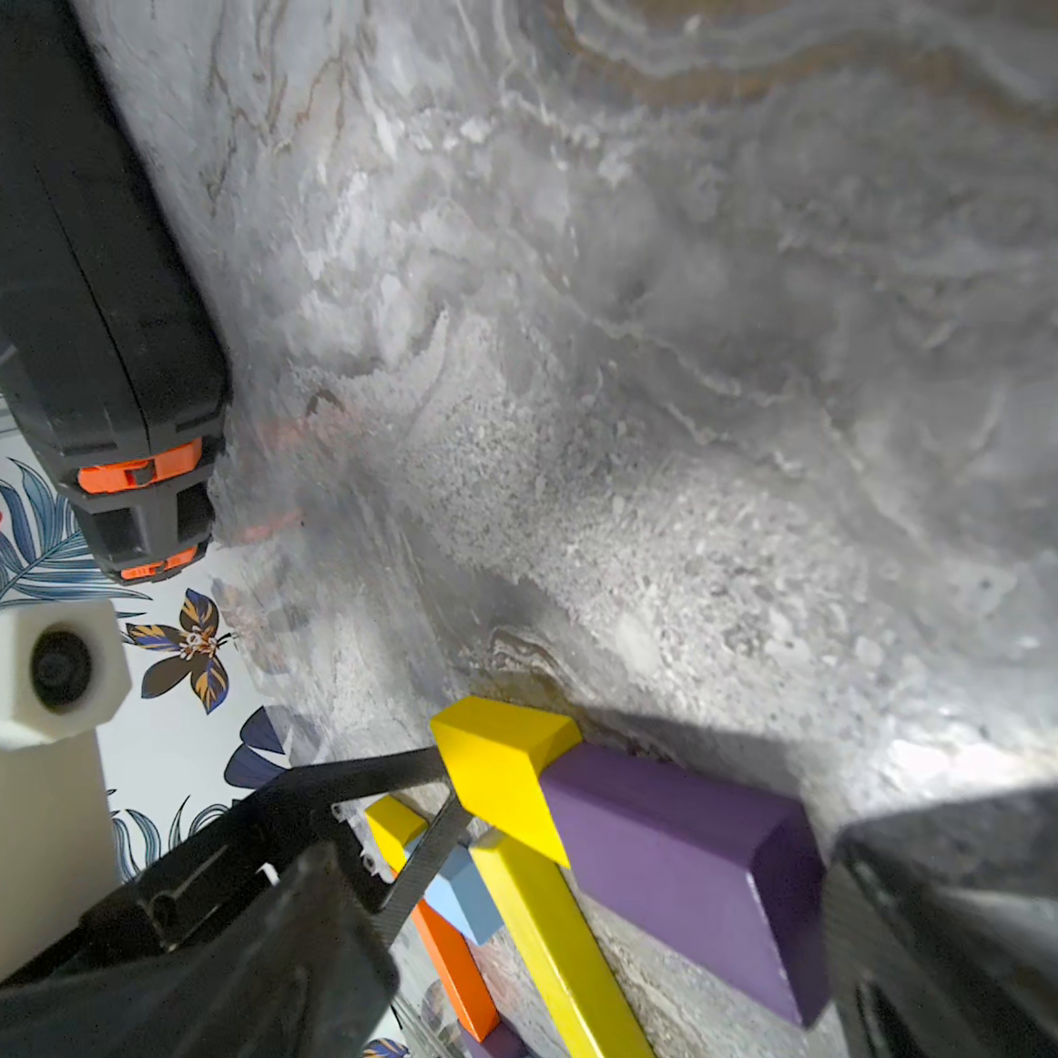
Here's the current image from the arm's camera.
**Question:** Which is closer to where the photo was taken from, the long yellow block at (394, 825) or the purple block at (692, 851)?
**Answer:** The purple block.

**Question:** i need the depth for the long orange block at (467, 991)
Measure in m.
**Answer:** Roughly 0.320 metres.

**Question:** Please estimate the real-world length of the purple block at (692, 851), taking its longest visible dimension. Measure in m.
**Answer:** Roughly 0.061 metres.

